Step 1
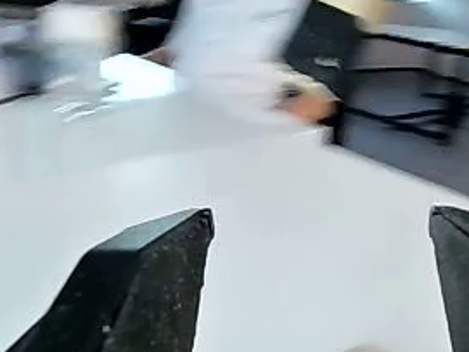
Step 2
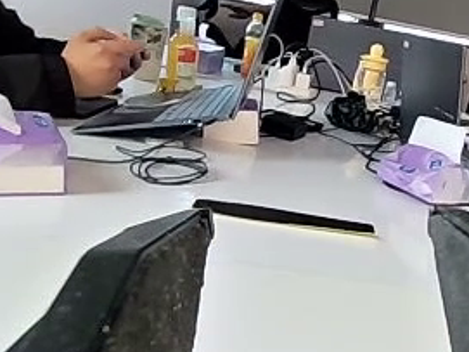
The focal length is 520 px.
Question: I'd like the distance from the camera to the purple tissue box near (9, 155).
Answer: approx. 56.7 cm

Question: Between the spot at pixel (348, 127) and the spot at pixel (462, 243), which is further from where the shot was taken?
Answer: the spot at pixel (348, 127)

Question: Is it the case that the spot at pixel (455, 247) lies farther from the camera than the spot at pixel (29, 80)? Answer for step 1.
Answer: no

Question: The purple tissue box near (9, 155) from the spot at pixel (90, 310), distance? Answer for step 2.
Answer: approx. 54.3 cm

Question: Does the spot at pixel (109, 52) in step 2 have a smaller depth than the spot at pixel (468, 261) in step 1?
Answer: no

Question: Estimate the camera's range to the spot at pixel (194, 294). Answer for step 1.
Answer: approx. 9.6 cm

